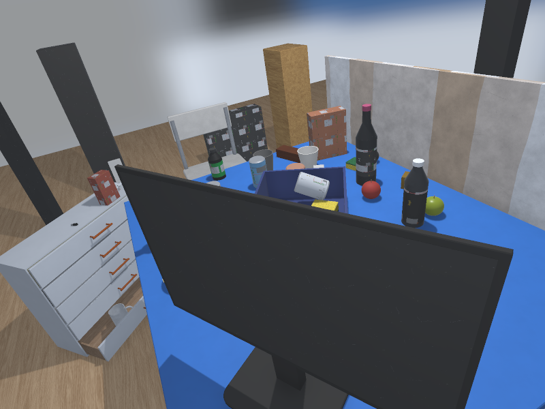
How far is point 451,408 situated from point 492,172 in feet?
2.744

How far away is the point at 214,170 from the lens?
148.1cm

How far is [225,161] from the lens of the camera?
2.456 m

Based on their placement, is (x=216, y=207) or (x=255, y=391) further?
(x=255, y=391)

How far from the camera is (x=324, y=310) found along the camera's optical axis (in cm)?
46.1

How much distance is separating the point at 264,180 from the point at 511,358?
2.805 feet

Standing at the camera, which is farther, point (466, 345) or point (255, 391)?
point (255, 391)

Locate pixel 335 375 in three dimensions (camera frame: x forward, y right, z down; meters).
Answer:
(0.534, 0.101, 0.273)

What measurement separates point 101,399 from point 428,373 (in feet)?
5.337

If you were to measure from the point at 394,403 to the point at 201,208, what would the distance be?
0.398 meters

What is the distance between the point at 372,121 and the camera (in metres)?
1.445

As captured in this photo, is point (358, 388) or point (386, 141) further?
point (386, 141)

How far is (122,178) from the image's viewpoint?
58.3 centimetres

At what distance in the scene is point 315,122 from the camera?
4.732 ft

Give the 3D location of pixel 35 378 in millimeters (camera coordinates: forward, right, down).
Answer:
(1668, -1179, 867)

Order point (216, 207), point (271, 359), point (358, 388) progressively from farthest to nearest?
point (271, 359) → point (358, 388) → point (216, 207)

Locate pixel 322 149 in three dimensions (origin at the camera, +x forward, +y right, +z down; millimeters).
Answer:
(1514, 226, -248)

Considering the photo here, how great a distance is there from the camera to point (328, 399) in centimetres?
63.4

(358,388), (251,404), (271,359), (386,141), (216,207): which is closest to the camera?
(216,207)

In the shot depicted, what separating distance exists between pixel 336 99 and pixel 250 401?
1372mm

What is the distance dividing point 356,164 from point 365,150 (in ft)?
0.250

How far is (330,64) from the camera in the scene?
1.578 meters

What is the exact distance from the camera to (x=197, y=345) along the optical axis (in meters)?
0.787
